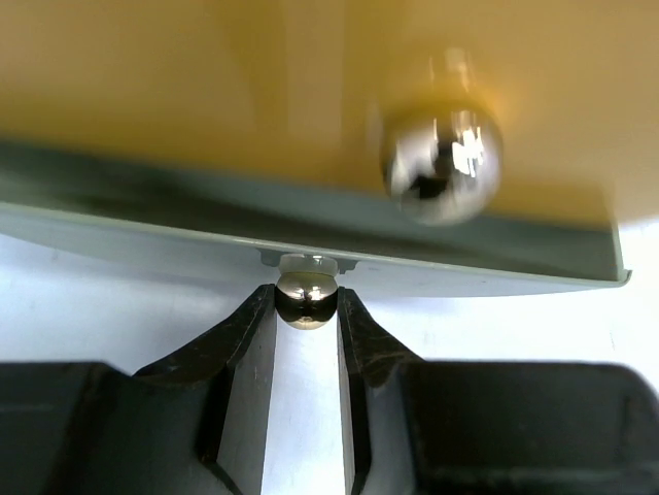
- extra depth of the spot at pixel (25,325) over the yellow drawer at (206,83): 0.09 m
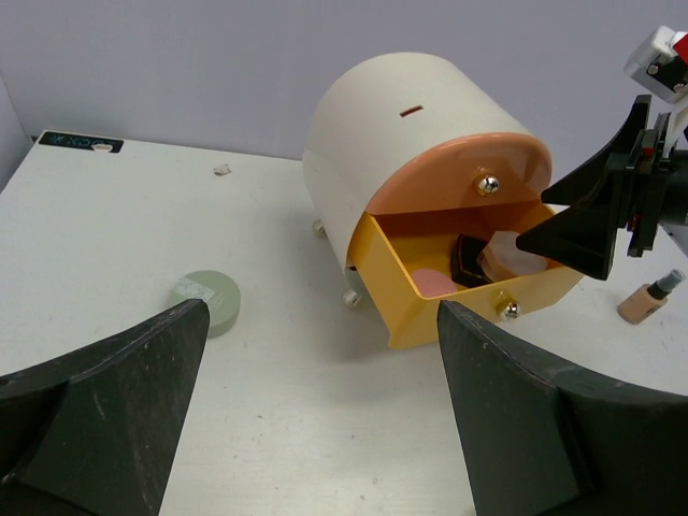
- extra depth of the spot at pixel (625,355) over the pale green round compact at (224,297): 0.10 m
